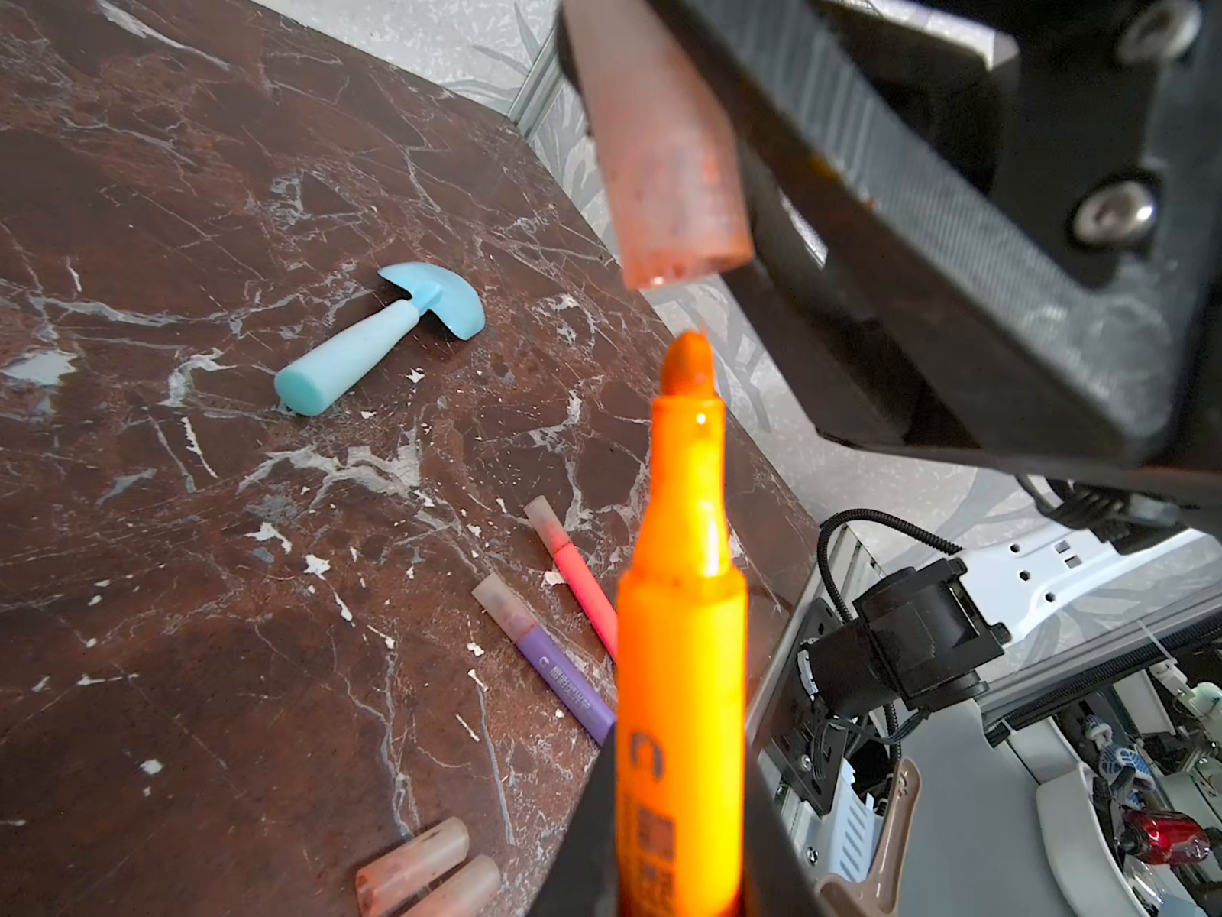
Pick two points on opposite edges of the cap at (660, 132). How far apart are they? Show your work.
Actual size ≈ 1.4 cm
Opposite edges: (596, 148), (726, 117)
Size in pixels = √((726 − 596)² + (148 − 117)²) = 134 px
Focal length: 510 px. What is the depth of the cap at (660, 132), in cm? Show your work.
Depth = focal length × actual size / size in pixels = 510 × 1.4 / 134 = 5.3 cm
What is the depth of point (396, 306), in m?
0.330
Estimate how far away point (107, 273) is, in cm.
24.4
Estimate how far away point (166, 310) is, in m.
0.254
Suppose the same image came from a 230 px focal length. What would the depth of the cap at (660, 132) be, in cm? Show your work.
Depth = focal length × actual size / size in pixels = 230 × 1.4 / 134 = 2.4 cm
